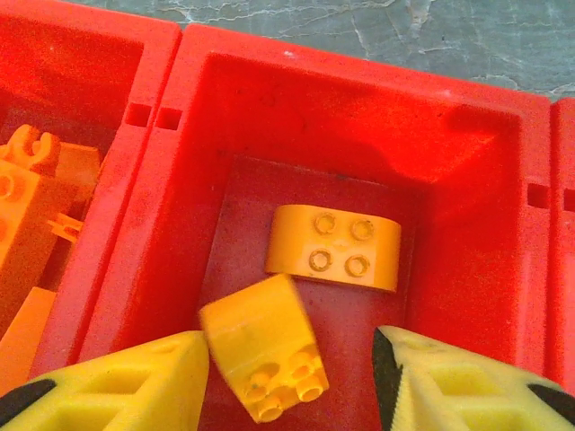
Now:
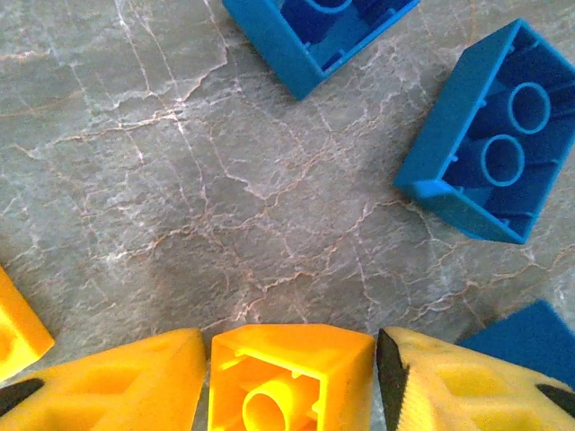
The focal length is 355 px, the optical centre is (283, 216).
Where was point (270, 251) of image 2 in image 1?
out of view
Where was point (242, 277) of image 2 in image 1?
out of view
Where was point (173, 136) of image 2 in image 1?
out of view
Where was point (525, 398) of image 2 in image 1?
on the gripper
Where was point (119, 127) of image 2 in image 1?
out of view
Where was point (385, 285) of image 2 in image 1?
out of view
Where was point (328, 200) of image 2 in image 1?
out of view
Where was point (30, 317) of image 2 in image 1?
out of view
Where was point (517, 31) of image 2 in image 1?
out of view
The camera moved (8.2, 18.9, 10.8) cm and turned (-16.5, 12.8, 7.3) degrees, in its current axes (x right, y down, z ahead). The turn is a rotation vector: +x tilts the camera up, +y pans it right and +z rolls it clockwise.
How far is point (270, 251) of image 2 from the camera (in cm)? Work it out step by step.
Same point in image 1: out of view, so can't triangulate
Depth by eye ≈ 9.8 cm
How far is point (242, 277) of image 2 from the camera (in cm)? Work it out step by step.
Same point in image 1: out of view, so can't triangulate
Depth by eye ≈ 9.6 cm
